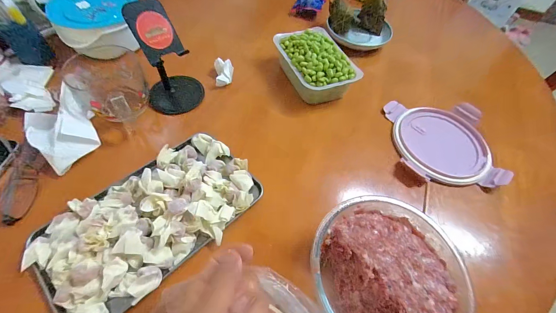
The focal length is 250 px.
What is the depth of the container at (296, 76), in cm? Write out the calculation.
Endpoints: (280, 33), (339, 99)
True size: about 16.9 cm
Apparent size = sqrt((339 - 280)^2 + (99 - 33)^2) = 89 px
Distance from the camera = focal length * true size / apparent size = 250 * 16.9 / 89 = 47.5 cm
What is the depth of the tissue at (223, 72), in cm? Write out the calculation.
Endpoints: (219, 57), (221, 86)
True size: about 5.6 cm
Apparent size = sqrt((221 - 219)^2 + (86 - 57)^2) = 29 px
Distance from the camera = focal length * true size / apparent size = 250 * 5.6 / 29 = 48.3 cm
